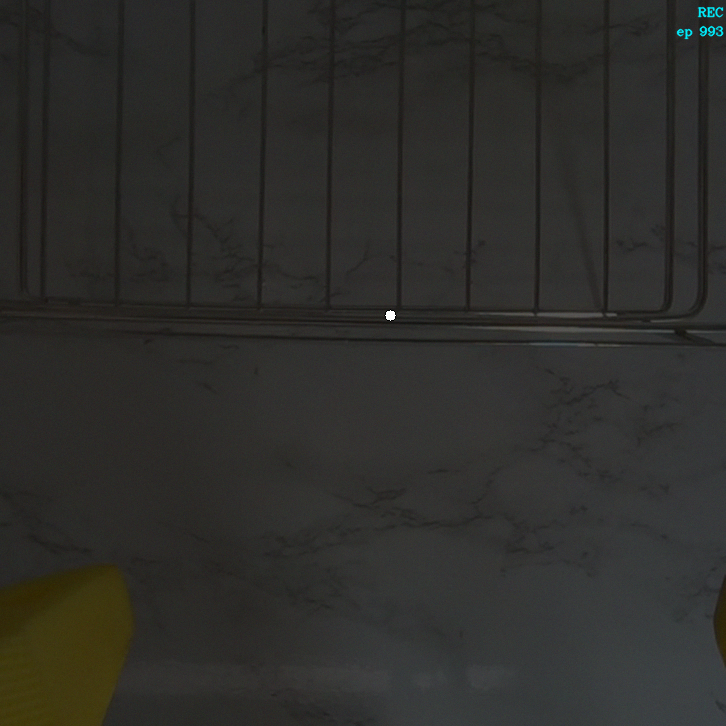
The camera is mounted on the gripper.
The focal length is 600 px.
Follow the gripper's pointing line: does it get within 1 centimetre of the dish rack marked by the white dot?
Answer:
Nope
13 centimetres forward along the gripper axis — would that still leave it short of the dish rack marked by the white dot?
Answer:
Yep
